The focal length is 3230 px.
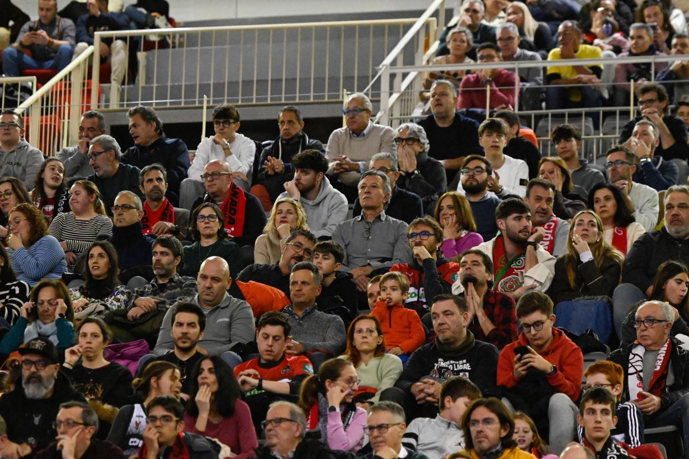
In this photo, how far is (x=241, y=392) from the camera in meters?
14.4

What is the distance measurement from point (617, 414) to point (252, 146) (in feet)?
25.0

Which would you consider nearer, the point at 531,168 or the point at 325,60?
the point at 531,168

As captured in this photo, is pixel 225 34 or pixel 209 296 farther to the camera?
pixel 225 34

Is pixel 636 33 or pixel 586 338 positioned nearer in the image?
pixel 586 338

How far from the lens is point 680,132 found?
66.7ft

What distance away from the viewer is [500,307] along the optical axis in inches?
603

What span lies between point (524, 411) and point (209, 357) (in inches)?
54.8

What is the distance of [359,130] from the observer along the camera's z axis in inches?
805

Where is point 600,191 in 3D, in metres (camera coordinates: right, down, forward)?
(1.38, -0.20, 17.36)

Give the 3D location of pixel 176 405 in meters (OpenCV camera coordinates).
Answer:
(-0.69, 0.72, 13.22)

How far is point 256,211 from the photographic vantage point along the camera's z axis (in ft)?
61.6

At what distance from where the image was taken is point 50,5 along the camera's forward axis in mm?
27466

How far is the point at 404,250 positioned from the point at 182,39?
12.5 metres

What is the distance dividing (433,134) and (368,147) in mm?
541

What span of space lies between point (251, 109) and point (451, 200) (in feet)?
27.4

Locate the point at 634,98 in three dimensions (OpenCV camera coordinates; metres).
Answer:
(2.00, -0.90, 22.28)

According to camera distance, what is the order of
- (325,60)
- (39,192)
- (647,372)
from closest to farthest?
(647,372)
(39,192)
(325,60)

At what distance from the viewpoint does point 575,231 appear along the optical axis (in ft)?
53.0

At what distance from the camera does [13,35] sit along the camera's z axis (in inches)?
1137

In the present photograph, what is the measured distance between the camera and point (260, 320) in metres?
15.1

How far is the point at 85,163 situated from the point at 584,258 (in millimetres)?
5435

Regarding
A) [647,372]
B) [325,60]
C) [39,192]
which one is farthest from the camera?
[325,60]
